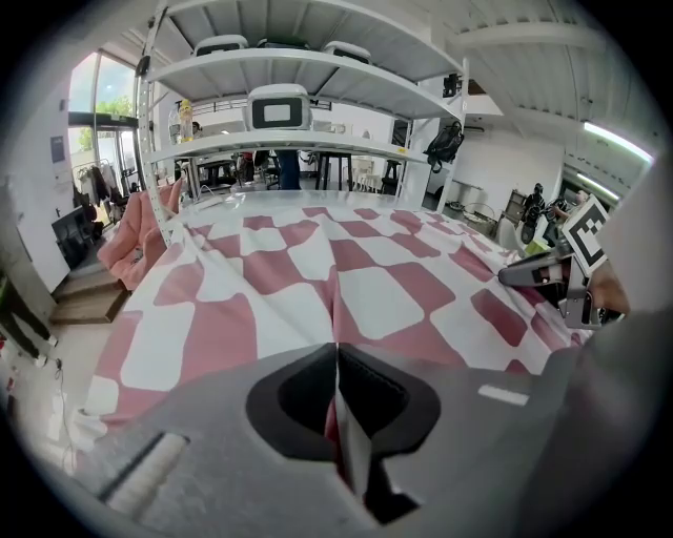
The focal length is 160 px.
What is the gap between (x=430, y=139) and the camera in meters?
1.22

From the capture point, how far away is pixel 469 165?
10.336 feet

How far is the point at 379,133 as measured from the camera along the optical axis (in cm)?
306.1

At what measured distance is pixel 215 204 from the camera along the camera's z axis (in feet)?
2.73

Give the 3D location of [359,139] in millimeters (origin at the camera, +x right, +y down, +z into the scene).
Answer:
(125, -679, 706)

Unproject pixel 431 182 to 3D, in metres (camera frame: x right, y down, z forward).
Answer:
(3.168, -2.792, 4.414)

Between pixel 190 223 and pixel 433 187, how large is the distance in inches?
235.27

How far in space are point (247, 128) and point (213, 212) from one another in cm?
47.6

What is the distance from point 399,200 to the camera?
4.922 feet

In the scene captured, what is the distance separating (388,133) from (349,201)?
321.3 cm

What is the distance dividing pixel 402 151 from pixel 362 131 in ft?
13.09

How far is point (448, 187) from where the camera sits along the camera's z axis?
1093mm

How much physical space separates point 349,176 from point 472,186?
12.036ft

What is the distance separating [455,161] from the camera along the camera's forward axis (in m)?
0.96

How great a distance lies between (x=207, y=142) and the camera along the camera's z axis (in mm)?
486

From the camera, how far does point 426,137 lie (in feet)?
3.99

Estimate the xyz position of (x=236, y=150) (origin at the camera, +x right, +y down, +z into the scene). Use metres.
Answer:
(-0.678, -0.793, 0.834)
